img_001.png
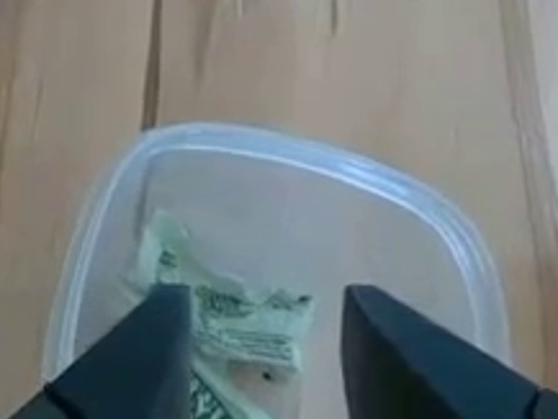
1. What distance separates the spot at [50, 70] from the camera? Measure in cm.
20.7
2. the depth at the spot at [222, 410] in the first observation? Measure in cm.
18.1
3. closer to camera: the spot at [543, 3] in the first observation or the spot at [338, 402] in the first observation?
spot at [338, 402] in the first observation
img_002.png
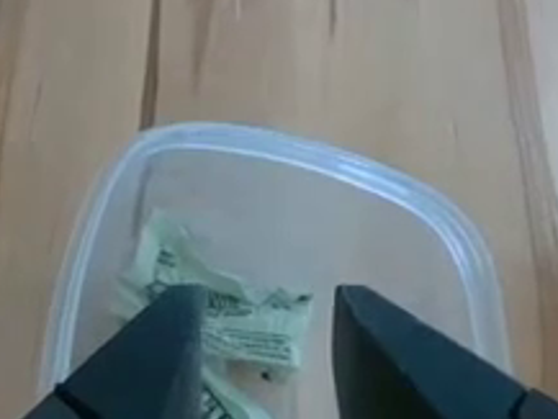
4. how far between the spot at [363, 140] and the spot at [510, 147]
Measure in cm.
5.2
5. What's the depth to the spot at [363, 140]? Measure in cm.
24.2
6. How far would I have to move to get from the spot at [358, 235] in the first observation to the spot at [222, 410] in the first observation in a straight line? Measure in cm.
4.8
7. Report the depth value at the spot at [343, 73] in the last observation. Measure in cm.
24.8
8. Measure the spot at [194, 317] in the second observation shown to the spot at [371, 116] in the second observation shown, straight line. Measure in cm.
16.0
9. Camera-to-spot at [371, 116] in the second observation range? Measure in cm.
24.6
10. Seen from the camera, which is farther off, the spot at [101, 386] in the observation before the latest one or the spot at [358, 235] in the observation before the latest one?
spot at [358, 235] in the observation before the latest one
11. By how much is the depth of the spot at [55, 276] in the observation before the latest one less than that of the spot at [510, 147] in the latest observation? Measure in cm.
7.7
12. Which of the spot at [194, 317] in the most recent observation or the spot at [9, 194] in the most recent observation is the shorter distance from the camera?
spot at [194, 317] in the most recent observation
